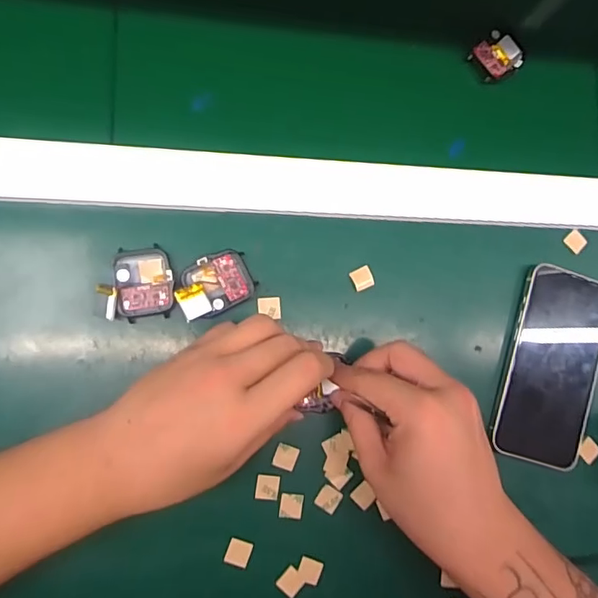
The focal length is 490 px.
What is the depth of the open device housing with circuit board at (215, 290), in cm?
32.8
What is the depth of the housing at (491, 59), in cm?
38.7
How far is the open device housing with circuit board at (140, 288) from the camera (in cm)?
32.2
